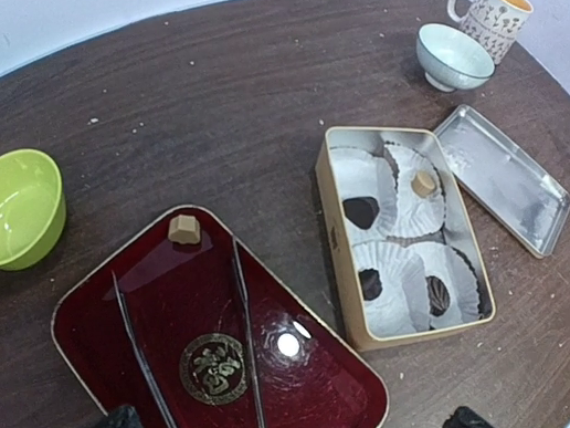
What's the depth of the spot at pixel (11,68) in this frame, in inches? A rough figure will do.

Roughly 17 inches.

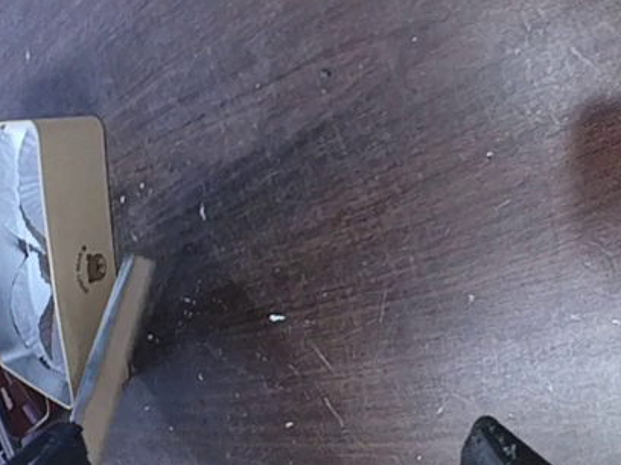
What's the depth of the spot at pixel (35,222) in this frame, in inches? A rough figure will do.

Roughly 13 inches.

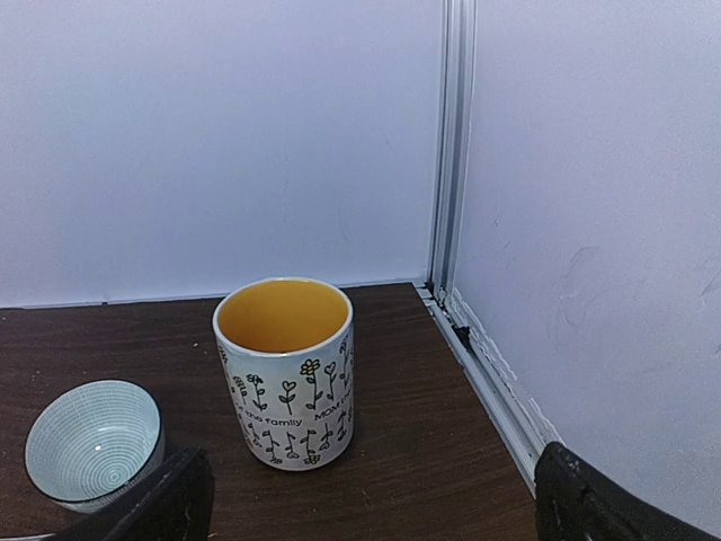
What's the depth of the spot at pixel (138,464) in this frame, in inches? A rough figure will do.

Roughly 9 inches.

